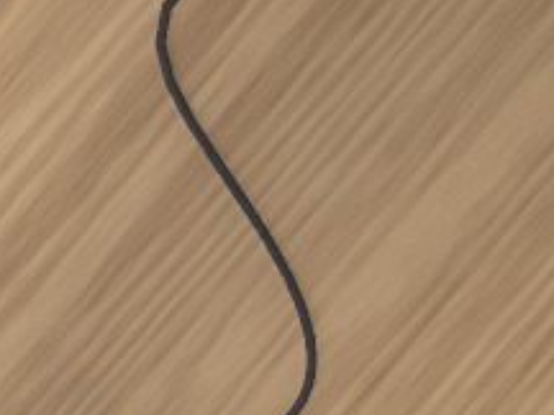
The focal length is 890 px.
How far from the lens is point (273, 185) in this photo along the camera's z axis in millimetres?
411

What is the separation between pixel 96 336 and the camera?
411mm

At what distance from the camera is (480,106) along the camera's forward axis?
1.356 feet

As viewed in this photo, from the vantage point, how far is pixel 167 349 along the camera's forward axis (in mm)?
412

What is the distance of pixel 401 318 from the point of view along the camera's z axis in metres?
0.415
